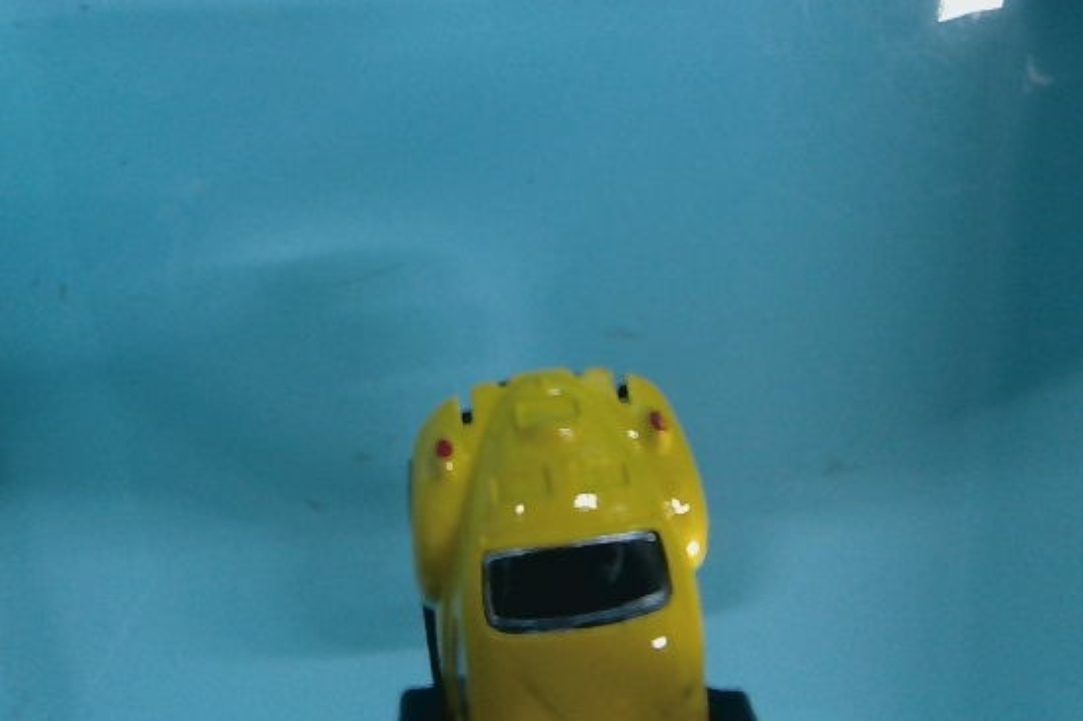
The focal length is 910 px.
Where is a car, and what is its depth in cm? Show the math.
Location: (558, 498)
Opposite edges: (414, 545), (706, 545)
Apparent size = 706 - 414 = 292 px
Physical size: about 4.2 cm
Depth = focal length * physical size / apparent size = 910 * 4.2 / 292 = 13.1 cm
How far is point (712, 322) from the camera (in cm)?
21.3
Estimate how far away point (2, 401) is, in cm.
22.0
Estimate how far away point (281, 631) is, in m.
0.239
